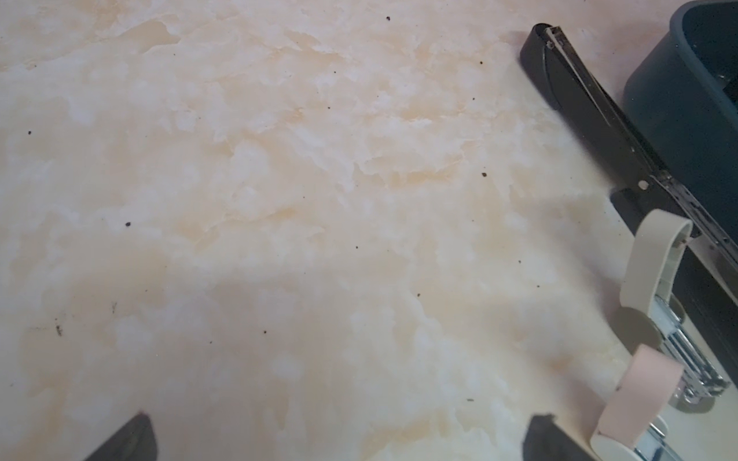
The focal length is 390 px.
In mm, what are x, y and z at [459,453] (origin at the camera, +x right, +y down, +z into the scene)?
(45, 106, 207)

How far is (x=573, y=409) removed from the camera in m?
0.23

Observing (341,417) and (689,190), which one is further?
(689,190)

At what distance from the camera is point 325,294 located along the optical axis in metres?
0.22

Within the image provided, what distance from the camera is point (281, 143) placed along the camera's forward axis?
257mm

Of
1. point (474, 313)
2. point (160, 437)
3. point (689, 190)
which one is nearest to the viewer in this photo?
point (160, 437)

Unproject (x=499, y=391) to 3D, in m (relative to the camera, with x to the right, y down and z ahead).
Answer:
(0.070, 0.083, 0.224)

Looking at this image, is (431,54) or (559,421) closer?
(559,421)

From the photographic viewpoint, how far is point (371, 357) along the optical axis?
216 mm

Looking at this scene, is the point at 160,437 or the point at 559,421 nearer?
the point at 160,437

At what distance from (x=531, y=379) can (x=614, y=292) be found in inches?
3.35

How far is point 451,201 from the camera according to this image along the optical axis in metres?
0.27

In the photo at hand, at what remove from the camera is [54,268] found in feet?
0.65

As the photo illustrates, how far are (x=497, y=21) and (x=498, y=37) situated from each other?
0.02 m

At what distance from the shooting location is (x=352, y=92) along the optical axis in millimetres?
287

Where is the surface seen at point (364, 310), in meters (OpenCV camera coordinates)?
(-0.004, 0.043, 0.225)

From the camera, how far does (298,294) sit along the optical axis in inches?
8.69

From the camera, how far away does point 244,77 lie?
0.27 m

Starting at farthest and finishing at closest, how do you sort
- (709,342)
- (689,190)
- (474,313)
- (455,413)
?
1. (689,190)
2. (709,342)
3. (474,313)
4. (455,413)

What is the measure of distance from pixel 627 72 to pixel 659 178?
0.435 feet

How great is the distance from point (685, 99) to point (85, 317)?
39.6 cm

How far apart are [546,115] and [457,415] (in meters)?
0.23
